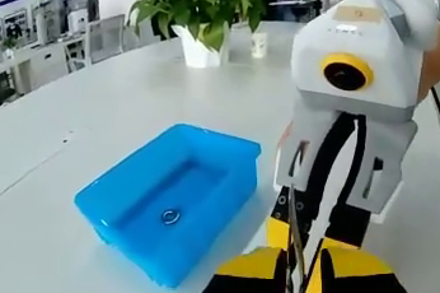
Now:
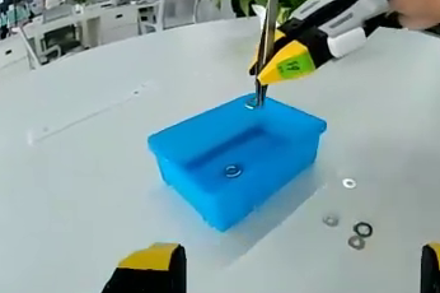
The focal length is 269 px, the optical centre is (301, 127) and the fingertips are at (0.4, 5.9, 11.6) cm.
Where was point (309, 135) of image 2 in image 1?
[245, 161]
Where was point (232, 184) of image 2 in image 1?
[172, 231]
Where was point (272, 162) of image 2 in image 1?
[212, 199]
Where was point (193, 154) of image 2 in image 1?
[125, 206]
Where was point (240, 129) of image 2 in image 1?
[171, 166]
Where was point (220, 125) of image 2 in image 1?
[149, 167]
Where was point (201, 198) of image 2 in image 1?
[142, 254]
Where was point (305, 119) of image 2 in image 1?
[238, 144]
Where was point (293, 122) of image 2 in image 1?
[225, 150]
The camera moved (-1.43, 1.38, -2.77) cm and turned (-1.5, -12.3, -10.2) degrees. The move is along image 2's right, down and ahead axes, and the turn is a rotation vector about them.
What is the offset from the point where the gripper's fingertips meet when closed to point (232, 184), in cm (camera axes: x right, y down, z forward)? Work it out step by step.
Match in image 1: (172, 231)
Lens distortion: too large to triangulate
Estimated depth ≈ 20.5 cm
Right of the camera ≈ -5.5 cm
Down from the camera ≈ 4.5 cm
From the fingertips = (right, down, depth) - fingertips = (-5.5, 4.5, 20.5) - (0.4, 5.9, 11.6) = (-5.9, -1.4, 8.9) cm
Would closing now pinch that exact spot? no
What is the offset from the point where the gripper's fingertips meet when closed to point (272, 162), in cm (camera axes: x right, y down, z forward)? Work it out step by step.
Match in image 1: (212, 199)
Lens distortion: too large to triangulate
Estimated depth ≈ 24.7 cm
Right of the camera = (x - centre x) × depth / focal length = (272 - 301) × 24.7 / 269 = -2.7 cm
Down from the camera = (y - centre y) × depth / focal length = (162 - 127) × 24.7 / 269 = 3.2 cm
From the fingertips = (right, down, depth) - fingertips = (-2.7, 3.2, 24.7) - (0.4, 5.9, 11.6) = (-3.1, -2.7, 13.1) cm
Would closing now pinch that exact spot? no
